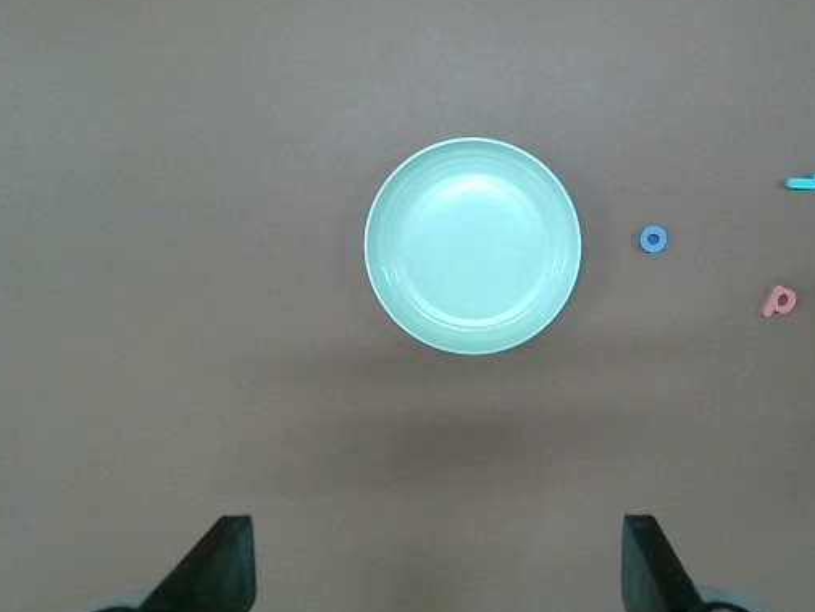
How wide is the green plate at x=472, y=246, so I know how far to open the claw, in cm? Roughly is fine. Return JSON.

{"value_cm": 20}

